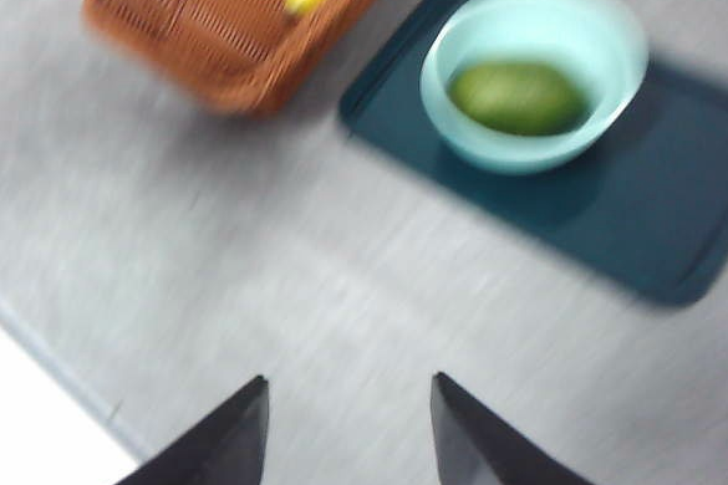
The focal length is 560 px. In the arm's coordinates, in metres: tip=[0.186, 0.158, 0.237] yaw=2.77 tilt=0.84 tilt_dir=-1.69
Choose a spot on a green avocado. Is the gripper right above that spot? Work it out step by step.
Green avocado: at (518, 96)
Spot straight below the gripper: (446, 472)
Offset right in the image ≈ 0.060 m
Offset up in the image ≈ 0.206 m
Image right, in the arm's axes = (cos(yaw), sin(yaw)) = (cos(2.77), sin(2.77)) = (-0.932, 0.363)
Image up, in the arm's axes = (-sin(yaw), cos(yaw)) = (-0.363, -0.932)
Move = offset right × image right + offset up × image up = 0.060 × (-0.932, 0.363) + 0.206 × (-0.363, -0.932) = (-0.131, -0.170) m
Target = tip + move = (0.186, 0.158) + (-0.131, -0.170) = (0.055, -0.012) m
Length of the move = √((-0.131)² + (-0.170)²) = 0.215 m
Lined up (within 0.02 m)? 0.215 ≥ 0.02, so no
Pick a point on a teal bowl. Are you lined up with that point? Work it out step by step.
Teal bowl: at (536, 24)
Spot straight below the gripper: (446, 472)
Offset right in the image ≈ 0.079 m
Offset up in the image ≈ 0.267 m
Image right, in the arm's axes = (cos(yaw), sin(yaw)) = (cos(2.77), sin(2.77)) = (-0.932, 0.363)
Image up, in the arm's axes = (-sin(yaw), cos(yaw)) = (-0.363, -0.932)
Move = offset right × image right + offset up × image up = 0.079 × (-0.932, 0.363) + 0.267 × (-0.363, -0.932) = (-0.171, -0.220) m
Target = tip + move = (0.186, 0.158) + (-0.171, -0.220) = (0.015, -0.062) m
Length of the move = √((-0.171)² + (-0.220)²) = 0.279 m
Lined up (within 0.02 m)? 0.279 ≥ 0.02, so no
